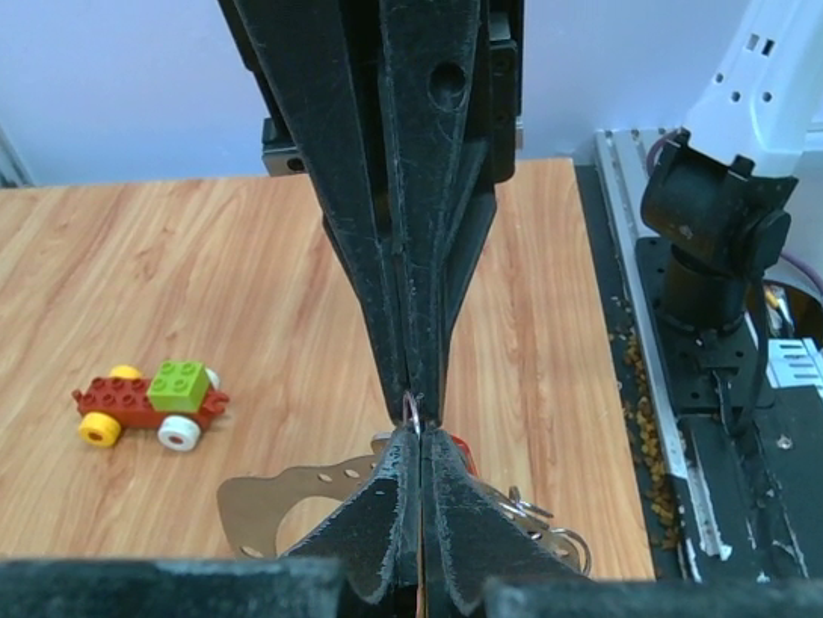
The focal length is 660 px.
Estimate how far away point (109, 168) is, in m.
0.816
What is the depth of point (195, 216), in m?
0.693
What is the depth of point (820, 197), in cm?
62.4
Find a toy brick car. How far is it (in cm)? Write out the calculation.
Pixel: (174, 402)
Edges: (77, 406), (224, 406)
Size in pixels = 224 − 77 = 147 px
Physical size ≈ 11.0 cm
Depth = focal length × physical size ÷ size in pixels = 660 × 11.0 ÷ 147 = 49.4 cm
